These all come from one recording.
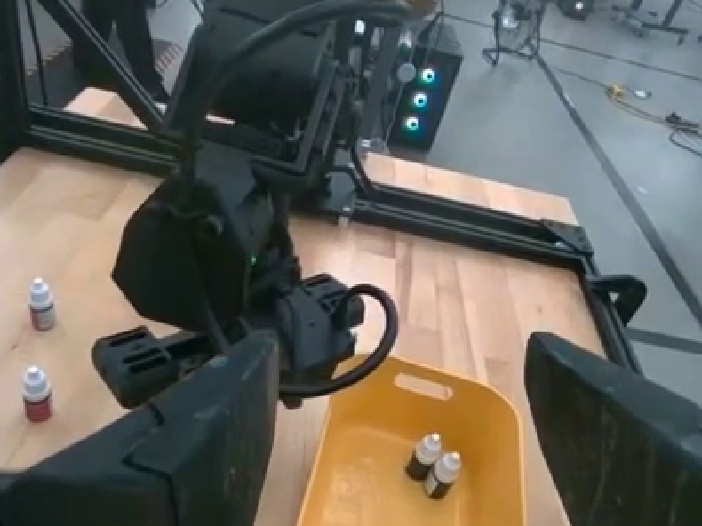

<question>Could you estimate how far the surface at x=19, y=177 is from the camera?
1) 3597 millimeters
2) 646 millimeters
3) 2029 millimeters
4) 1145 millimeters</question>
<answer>2)</answer>
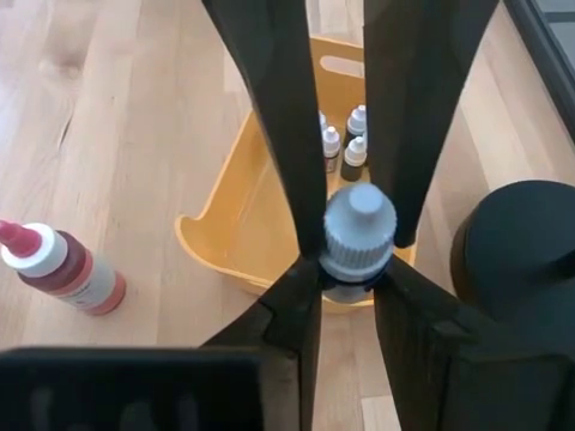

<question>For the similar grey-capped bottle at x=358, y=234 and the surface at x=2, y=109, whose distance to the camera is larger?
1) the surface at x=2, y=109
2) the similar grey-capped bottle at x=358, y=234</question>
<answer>1)</answer>
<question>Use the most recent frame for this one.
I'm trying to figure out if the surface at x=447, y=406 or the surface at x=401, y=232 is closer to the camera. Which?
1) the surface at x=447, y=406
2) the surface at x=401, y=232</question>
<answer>1)</answer>
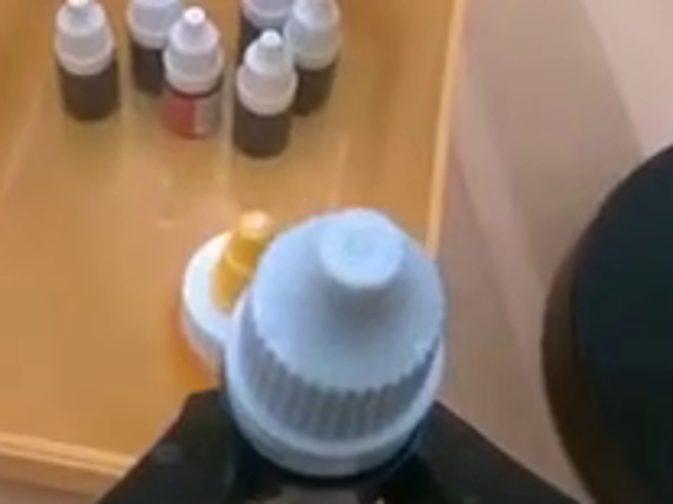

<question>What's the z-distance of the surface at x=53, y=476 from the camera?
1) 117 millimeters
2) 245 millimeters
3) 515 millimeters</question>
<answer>2)</answer>
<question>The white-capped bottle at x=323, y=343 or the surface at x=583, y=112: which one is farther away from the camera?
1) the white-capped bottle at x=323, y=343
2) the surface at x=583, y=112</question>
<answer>2)</answer>
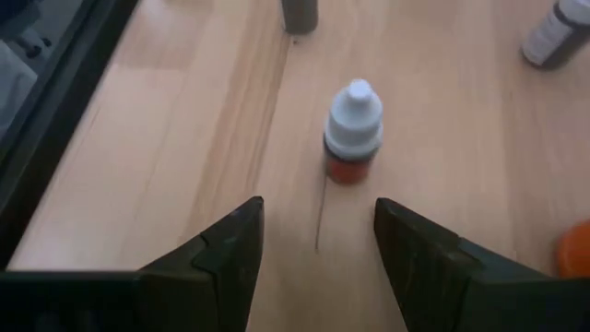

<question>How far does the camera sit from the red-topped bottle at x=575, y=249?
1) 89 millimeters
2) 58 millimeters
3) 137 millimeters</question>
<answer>1)</answer>
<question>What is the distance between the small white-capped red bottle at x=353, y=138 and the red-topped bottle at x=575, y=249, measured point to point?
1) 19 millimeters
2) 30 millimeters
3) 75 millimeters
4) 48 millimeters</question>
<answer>3)</answer>
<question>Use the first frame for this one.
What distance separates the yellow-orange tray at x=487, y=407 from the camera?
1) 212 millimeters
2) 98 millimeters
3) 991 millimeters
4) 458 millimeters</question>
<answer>4)</answer>
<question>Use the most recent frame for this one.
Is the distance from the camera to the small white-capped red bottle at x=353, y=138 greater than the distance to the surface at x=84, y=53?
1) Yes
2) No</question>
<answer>2)</answer>
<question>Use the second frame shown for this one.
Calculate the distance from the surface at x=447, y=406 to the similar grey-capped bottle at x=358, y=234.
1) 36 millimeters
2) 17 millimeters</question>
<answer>1)</answer>
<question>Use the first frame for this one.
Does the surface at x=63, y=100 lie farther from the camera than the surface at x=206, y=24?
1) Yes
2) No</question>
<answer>1)</answer>
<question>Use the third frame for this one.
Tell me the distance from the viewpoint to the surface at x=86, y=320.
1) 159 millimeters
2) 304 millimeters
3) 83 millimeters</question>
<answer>2)</answer>
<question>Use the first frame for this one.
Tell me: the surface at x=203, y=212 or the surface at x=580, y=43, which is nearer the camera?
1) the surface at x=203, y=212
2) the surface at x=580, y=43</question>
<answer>1)</answer>
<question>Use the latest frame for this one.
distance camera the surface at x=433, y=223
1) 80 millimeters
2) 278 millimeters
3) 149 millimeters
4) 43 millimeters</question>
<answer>1)</answer>
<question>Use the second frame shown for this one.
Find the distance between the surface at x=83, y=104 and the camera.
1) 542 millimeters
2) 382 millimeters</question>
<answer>2)</answer>
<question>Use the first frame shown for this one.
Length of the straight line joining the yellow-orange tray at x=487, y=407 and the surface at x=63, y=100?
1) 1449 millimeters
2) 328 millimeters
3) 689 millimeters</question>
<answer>3)</answer>
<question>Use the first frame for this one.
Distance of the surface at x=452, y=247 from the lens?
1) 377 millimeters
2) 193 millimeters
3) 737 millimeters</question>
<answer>3)</answer>
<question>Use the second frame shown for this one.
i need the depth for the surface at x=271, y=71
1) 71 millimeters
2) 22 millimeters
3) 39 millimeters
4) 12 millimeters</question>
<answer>1)</answer>
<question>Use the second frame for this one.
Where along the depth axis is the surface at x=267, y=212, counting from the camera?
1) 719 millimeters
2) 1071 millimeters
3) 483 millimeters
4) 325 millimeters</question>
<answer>4)</answer>
